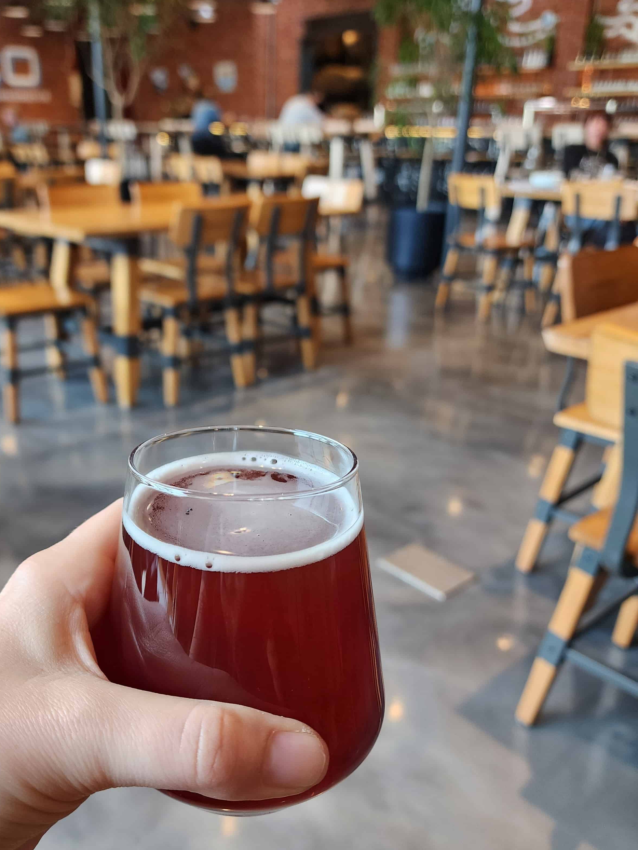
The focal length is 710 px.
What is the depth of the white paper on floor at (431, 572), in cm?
231.6
